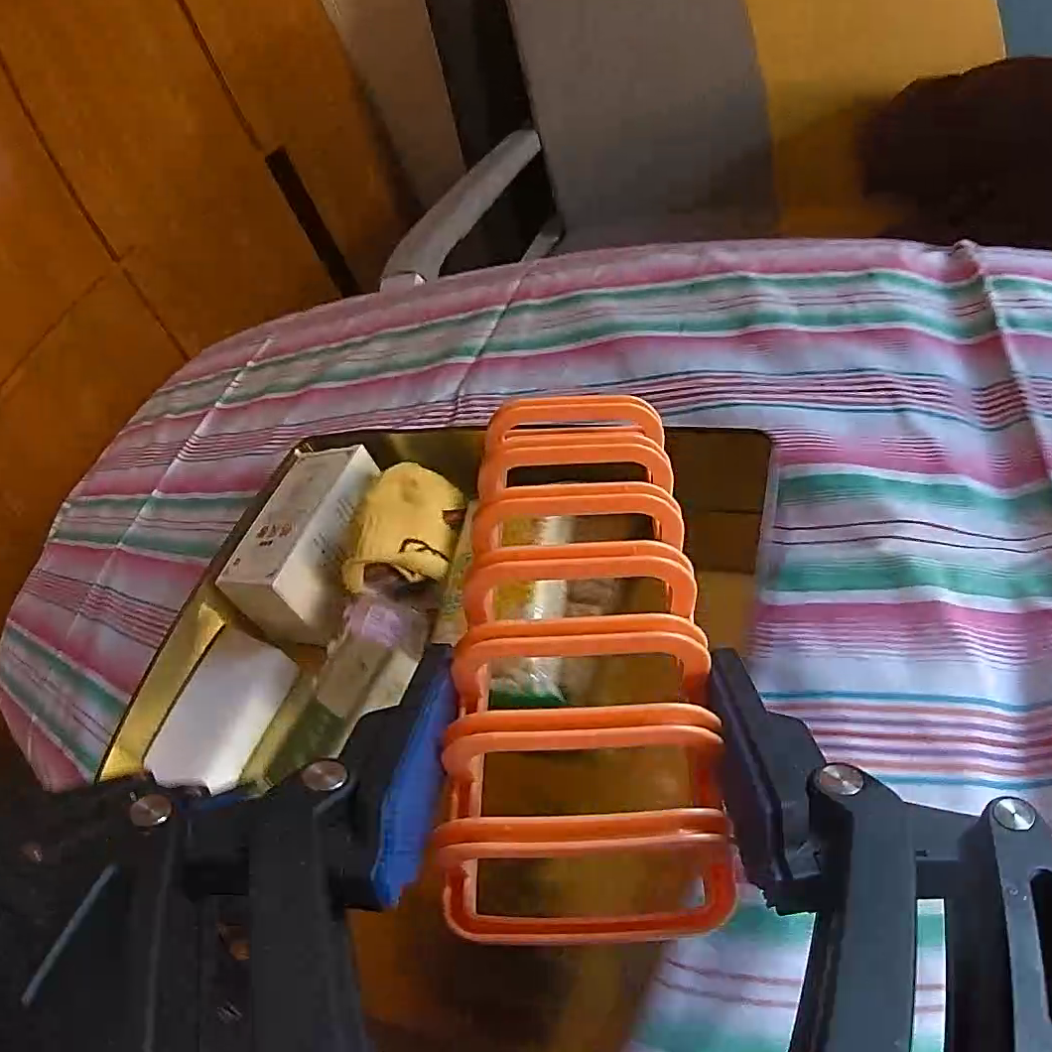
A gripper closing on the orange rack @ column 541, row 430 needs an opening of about 0.046 metres.
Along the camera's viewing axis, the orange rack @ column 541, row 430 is 0.148 metres out.
